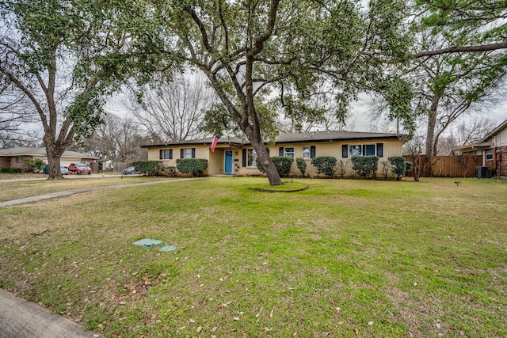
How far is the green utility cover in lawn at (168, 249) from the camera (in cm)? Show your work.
Opposite edges: (160, 248), (176, 248)
True size ≈ 24.3 cm
Apparent size = 176 - 160 = 16 px
Focal length ≈ 230 px
Distance = focal length · true size / apparent size = 230 · 24.3 / 16 = 349.3 cm
